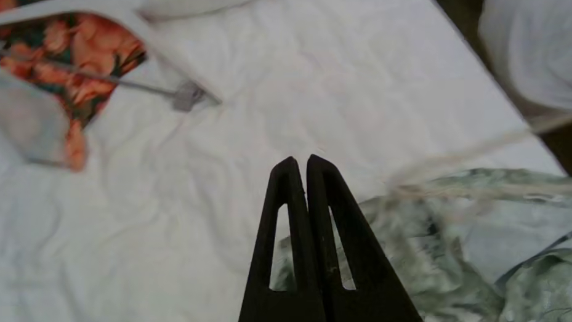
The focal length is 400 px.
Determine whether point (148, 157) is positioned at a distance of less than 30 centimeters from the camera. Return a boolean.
false
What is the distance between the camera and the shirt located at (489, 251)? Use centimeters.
It's 52.5 centimeters away.
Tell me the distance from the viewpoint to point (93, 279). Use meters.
It's roughly 0.475 meters from the lens.
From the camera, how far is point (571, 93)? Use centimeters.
Maybe 100.8 centimeters.
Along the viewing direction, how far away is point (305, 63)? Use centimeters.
Depth: 71.1 centimeters.
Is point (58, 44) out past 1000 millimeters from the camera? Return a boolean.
false
